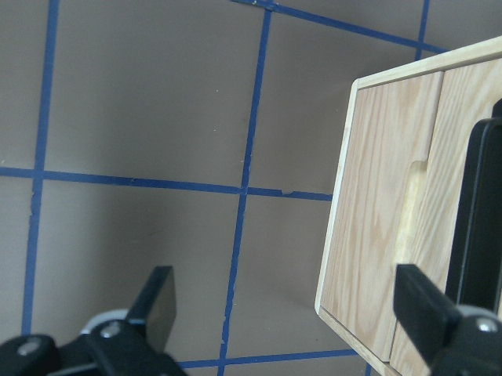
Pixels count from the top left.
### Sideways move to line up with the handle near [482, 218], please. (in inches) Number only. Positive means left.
-6.0

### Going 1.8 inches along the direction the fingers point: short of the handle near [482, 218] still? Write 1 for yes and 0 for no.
1

